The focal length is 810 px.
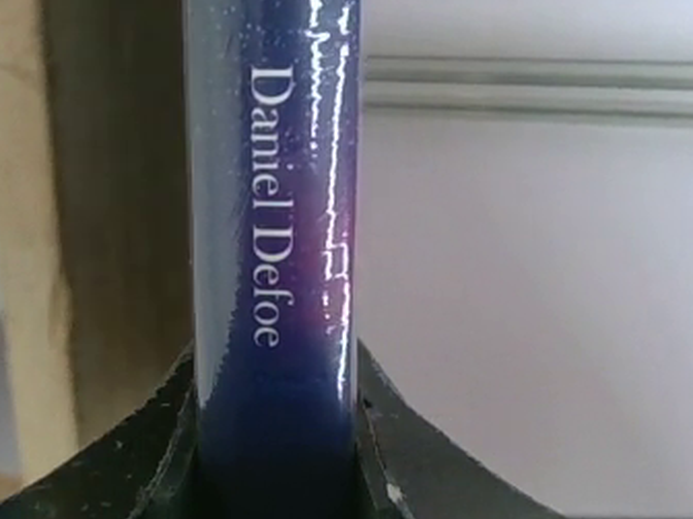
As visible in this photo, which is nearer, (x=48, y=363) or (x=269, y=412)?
(x=269, y=412)

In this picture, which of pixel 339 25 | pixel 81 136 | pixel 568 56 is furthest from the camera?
pixel 568 56

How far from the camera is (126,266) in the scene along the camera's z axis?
0.166m

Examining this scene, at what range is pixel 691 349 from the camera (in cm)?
55.7

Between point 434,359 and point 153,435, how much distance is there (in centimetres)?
49.7

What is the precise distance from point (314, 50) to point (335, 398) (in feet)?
0.123

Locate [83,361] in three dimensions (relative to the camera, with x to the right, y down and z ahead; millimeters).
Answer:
(-52, 20, 157)

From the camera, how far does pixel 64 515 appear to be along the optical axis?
0.072 meters

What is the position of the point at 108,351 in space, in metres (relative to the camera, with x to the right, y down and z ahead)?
(-0.049, 0.019, 0.164)

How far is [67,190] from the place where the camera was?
0.479ft

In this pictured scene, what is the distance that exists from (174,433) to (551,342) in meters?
0.501

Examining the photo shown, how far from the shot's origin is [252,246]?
8.4 centimetres

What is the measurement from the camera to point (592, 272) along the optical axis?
1.823 ft

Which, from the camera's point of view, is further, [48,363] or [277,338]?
[48,363]

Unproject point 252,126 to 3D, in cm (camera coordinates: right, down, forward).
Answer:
(-1.0, -1.3, 8.1)

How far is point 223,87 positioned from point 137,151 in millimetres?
89

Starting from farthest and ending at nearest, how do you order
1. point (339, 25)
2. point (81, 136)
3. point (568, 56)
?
point (568, 56), point (81, 136), point (339, 25)

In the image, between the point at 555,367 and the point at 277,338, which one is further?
the point at 555,367

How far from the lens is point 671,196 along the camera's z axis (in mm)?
534

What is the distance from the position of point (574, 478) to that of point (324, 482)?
548mm

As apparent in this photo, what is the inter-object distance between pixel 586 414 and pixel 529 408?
39mm

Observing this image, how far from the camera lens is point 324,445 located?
0.090m

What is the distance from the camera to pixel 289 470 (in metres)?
0.089
